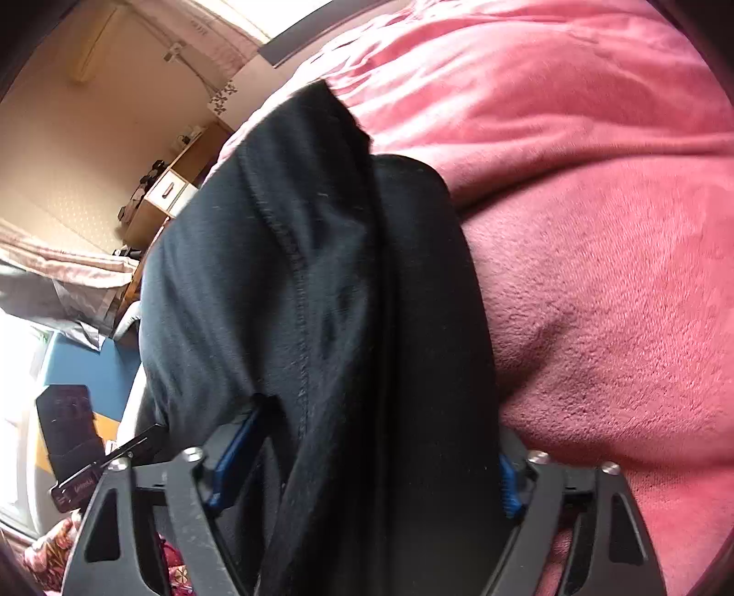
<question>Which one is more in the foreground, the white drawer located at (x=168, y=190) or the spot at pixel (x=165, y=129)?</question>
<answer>white drawer located at (x=168, y=190)</answer>
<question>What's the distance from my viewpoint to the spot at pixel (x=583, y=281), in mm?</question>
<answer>91</answer>
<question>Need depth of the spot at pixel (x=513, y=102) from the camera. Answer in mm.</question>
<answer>119</answer>
